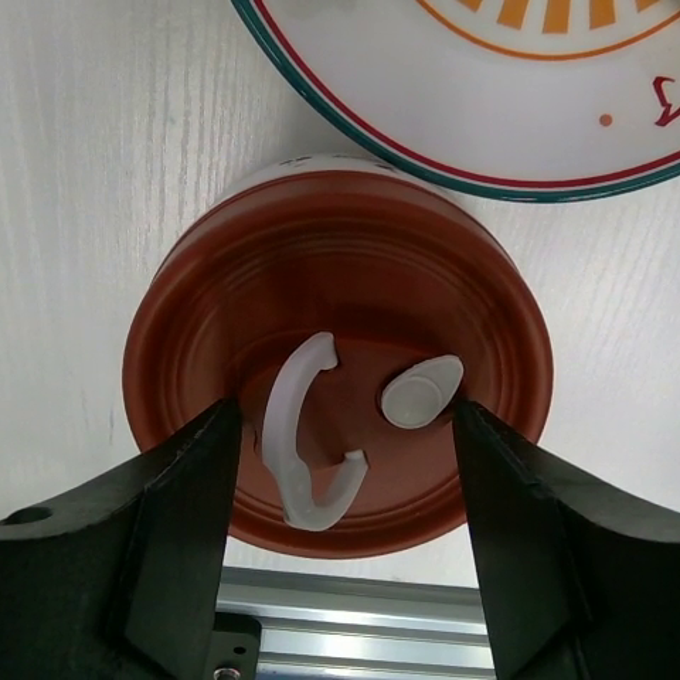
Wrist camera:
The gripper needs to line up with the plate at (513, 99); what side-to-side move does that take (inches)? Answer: 1.8 inches to the right.
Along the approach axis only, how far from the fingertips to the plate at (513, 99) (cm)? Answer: ~7.8 centimetres.
